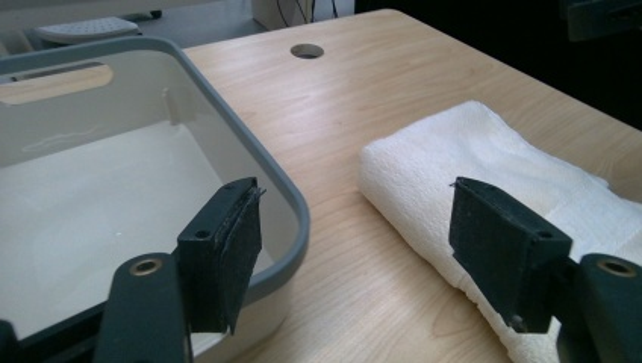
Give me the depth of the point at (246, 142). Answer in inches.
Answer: 8.2
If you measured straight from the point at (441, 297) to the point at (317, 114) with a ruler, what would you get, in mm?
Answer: 231
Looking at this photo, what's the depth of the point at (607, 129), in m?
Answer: 0.390
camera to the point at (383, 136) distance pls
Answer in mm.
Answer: 354
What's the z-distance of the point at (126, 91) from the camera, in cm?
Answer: 30.3
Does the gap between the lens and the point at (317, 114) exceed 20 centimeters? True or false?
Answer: True
